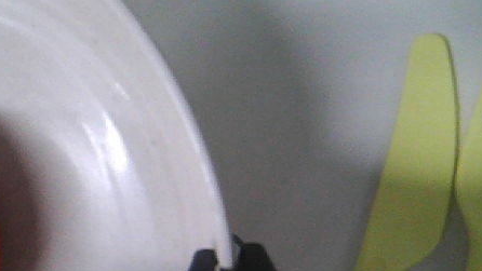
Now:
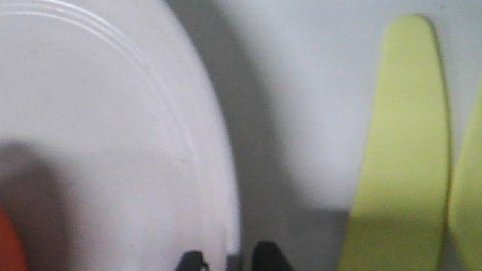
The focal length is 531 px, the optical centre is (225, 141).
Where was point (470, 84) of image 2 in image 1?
[475, 87]
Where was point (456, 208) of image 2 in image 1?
[462, 177]
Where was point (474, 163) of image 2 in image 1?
[476, 145]
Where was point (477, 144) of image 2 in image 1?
[479, 131]
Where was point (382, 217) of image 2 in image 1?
[404, 184]
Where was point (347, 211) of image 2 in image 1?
[377, 180]
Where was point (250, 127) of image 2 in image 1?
[301, 115]
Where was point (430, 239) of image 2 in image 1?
[441, 200]
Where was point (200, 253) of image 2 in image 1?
on the gripper
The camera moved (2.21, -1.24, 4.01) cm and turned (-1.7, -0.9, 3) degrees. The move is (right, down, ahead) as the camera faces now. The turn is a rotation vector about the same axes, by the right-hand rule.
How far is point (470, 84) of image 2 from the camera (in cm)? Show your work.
Same point in image 1: (475, 87)
Lens distortion: small
With the camera's turn undone = (475, 87) rotated by (1.7, 0.9, -3) degrees = (483, 57)
Shift in y = 57 − 84 = -27 px
Pixels from centre = 57 − 141 = -84 px
Depth = (focal length × move down − pixels from centre × move ahead) / shift = (531 × (-1.24) − (-84) × 4.01) / (-27) = (-658.44 − (-336.84)) / (-27) = -321.6 / (-27) = 11.9 cm
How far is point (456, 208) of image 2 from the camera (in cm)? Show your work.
Same point in image 1: (462, 177)
Lens distortion: small
With the camera's turn undone = (462, 177) rotated by (1.7, 0.9, -3) degrees = (473, 149)
Shift in y = 149 − 208 = -59 px
Pixels from centre = 149 − 141 = 8 px
Depth = (focal length × move down − pixels from centre × move ahead) / shift = (531 × (-1.24) − 8 × 4.01) / (-59) = (-658.44 − 32.08) / (-59) = -690.52 / (-59) = 11.7 cm
